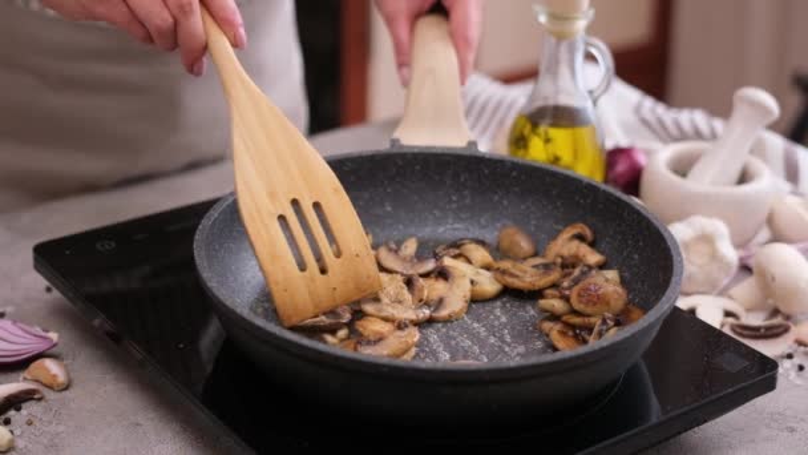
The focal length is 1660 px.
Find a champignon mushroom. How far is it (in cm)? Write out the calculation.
Position in the image: (394, 302)
Edge pixels: (364, 298), (428, 314)
Apparent size = sqrt((428 - 364)^2 + (314 - 298)^2) = 66 px
True size ≈ 3.9 cm
Distance = focal length * true size / apparent size = 1660 * 3.9 / 66 = 98.1 cm
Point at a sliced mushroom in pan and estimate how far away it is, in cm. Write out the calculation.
Position in the image: (526, 274)
Edge pixels: (493, 273), (560, 276)
Apparent size = sqrt((560 - 493)^2 + (276 - 273)^2) = 67 px
True size ≈ 4.0 cm
Distance = focal length * true size / apparent size = 1660 * 4.0 / 67 = 99.1 cm
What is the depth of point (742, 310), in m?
1.050
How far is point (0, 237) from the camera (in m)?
1.149
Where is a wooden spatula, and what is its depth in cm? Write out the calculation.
Position in the image: (290, 201)
Edge pixels: (205, 12), (338, 305)
Apparent size = sqrt((338 - 205)^2 + (305 - 12)^2) = 322 px
True size ≈ 18.5 cm
Distance = focal length * true size / apparent size = 1660 * 18.5 / 322 = 95.4 cm
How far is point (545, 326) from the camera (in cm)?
97.0
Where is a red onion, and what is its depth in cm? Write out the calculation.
Position in the image: (625, 168)
Edge pixels: (625, 147), (626, 193)
Apparent size = sqrt((626 - 625)^2 + (193 - 147)^2) = 46 px
True size ≈ 3.3 cm
Distance = focal length * true size / apparent size = 1660 * 3.3 / 46 = 119.1 cm
